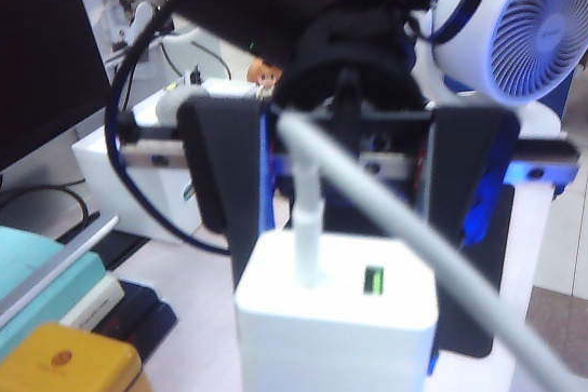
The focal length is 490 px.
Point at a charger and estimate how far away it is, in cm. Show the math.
Pixel: (336, 367)
Edges: (241, 357), (428, 357)
Size in pixels = 428 - 241 = 187 px
True size ≈ 3.9 cm
Distance from the camera = focal length × true size / size in pixels = 490 × 3.9 / 187 = 10.2 cm
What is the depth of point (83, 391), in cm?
29.9
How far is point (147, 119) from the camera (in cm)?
61.9
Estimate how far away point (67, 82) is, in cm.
46.3
